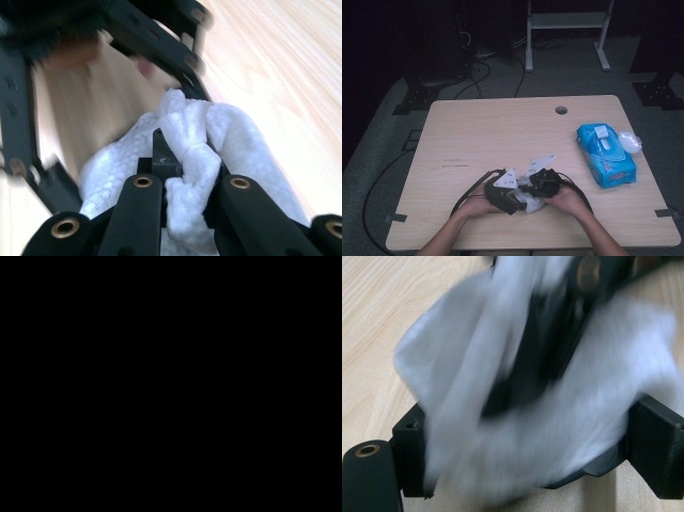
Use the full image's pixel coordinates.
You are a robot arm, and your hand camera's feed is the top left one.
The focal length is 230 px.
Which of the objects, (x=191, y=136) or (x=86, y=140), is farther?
(x=86, y=140)

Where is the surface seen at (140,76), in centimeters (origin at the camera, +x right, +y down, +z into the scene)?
(-2.4, -4.1, 18.2)

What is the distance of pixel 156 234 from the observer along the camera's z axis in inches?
1.94

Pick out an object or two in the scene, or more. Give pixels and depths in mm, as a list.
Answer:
- crumpled white tissue (242, 139): 89 mm

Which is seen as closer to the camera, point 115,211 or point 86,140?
point 115,211

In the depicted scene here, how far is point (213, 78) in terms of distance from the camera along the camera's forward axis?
0.184 metres

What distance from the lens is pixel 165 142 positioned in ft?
0.282

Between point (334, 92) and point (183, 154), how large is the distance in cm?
16.0

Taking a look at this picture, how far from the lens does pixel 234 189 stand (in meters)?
0.067

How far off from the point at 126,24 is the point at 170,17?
2.6cm

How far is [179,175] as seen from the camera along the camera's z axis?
78mm

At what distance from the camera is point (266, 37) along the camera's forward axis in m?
0.206

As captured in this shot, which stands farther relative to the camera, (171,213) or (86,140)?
(86,140)

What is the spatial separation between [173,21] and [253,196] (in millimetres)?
87

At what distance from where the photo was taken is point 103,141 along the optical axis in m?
0.155

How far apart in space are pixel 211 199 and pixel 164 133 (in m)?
0.029

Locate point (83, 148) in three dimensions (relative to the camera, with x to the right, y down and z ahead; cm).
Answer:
(-5.8, 1.4, 15.2)

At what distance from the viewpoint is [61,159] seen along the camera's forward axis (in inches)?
5.80
